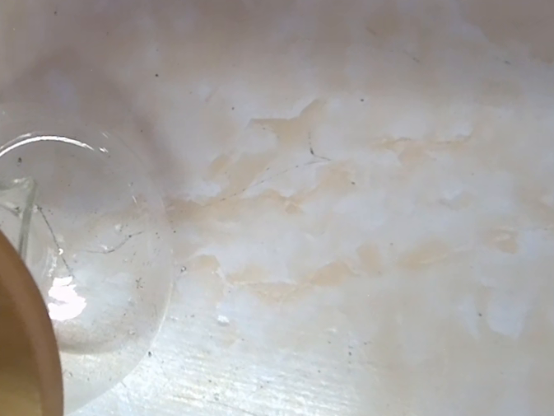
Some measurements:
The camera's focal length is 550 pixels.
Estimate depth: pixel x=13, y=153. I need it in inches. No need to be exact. 9 inches
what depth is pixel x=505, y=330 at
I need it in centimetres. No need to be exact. 23 centimetres
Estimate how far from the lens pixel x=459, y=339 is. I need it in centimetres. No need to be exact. 24 centimetres
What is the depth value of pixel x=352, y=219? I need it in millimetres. 227 millimetres
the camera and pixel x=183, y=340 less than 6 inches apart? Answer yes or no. No
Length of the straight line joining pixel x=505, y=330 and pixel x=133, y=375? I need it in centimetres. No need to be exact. 14 centimetres
